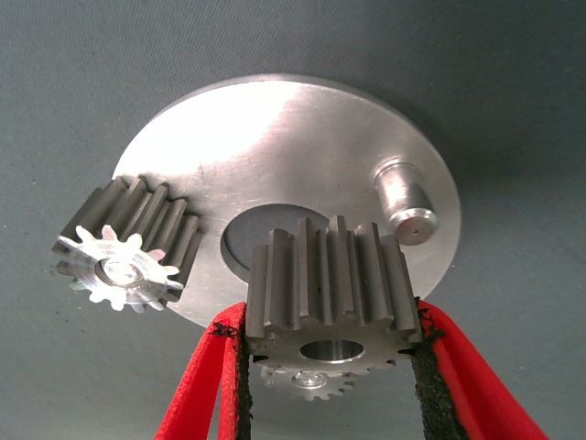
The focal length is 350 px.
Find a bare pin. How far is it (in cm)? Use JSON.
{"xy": [407, 204], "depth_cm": 10.1}
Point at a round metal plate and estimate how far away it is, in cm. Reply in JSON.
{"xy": [276, 147], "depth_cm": 11.4}
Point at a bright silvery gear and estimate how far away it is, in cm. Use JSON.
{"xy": [124, 252], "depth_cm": 10.6}
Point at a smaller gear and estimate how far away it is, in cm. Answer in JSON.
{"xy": [330, 289], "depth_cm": 7.7}
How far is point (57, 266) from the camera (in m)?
0.11
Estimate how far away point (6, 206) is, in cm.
13.8
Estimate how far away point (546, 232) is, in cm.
14.0
